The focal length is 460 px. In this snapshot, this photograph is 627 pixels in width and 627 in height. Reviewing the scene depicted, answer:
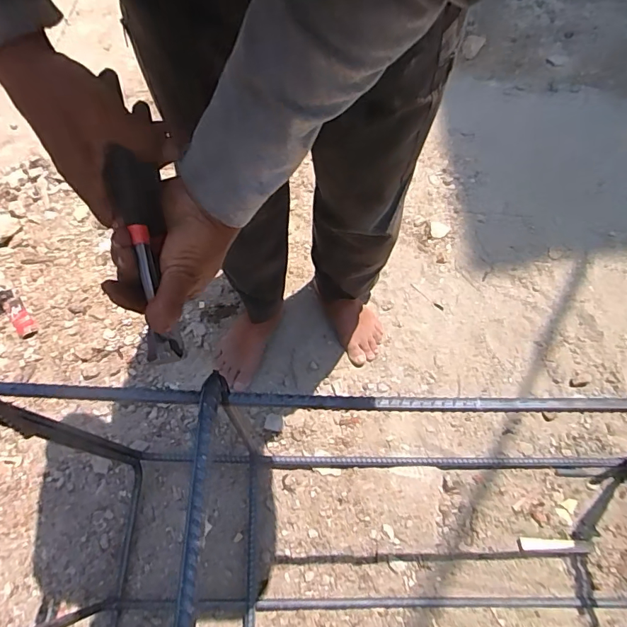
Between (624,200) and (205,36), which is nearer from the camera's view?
(205,36)

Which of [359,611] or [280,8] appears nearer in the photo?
[280,8]

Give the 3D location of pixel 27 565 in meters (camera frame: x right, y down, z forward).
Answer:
(-0.466, 0.411, 0.745)

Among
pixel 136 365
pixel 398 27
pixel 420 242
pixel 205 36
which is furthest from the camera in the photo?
pixel 420 242

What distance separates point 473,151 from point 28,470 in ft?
3.84

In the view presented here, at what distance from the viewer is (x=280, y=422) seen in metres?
0.86

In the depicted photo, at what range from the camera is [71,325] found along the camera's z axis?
924 mm

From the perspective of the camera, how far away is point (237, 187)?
1.075 ft

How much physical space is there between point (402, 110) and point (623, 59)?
1.14m

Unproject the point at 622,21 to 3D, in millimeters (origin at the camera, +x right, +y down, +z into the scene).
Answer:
(838, -792, 1242)

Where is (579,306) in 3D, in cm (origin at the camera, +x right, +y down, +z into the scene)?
(53.5, -1.5, 91.9)

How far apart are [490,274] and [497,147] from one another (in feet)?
1.23

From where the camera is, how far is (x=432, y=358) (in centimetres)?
90.5

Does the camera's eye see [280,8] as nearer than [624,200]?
Yes

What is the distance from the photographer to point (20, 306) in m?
0.92

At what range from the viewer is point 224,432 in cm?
84.8

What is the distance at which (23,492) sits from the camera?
31.16 inches

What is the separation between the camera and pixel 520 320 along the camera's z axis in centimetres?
93.0

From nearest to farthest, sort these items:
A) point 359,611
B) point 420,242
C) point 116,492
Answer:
point 359,611
point 116,492
point 420,242

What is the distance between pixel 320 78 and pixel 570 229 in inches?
36.20

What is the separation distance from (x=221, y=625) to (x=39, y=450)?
0.44 m

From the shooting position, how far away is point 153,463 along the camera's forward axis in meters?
0.83

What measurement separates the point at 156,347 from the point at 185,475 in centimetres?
56.0
